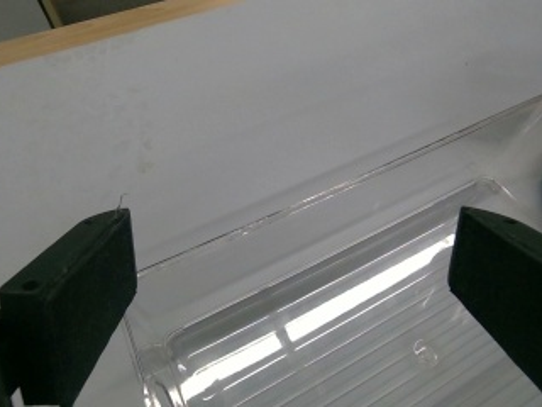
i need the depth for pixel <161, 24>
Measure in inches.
15.0 inches

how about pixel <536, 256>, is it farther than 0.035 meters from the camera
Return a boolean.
true

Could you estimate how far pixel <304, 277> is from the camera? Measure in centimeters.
22.8 centimeters

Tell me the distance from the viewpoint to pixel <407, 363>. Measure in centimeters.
20.2 centimeters

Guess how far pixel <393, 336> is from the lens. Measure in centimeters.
20.9 centimeters

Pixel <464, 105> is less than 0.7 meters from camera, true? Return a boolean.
true

